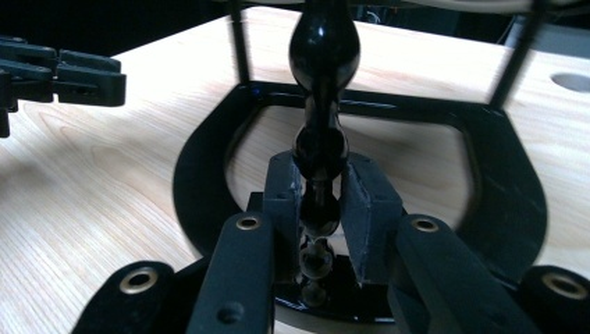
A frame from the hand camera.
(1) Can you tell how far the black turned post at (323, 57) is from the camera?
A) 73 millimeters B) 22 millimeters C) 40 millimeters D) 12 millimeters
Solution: A) 73 millimeters
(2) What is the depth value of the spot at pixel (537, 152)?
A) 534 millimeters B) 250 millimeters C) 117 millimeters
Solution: B) 250 millimeters
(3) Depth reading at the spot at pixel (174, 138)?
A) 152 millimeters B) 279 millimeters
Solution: B) 279 millimeters
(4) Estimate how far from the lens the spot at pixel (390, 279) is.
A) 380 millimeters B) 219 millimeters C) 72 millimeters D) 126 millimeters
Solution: C) 72 millimeters
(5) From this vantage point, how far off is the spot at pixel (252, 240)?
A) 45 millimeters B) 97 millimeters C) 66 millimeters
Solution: C) 66 millimeters
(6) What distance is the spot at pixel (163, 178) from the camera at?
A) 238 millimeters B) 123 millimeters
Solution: A) 238 millimeters
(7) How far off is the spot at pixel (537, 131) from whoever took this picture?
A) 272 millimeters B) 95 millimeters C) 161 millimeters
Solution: A) 272 millimeters
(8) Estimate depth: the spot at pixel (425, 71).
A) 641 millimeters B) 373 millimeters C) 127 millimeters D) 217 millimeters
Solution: B) 373 millimeters
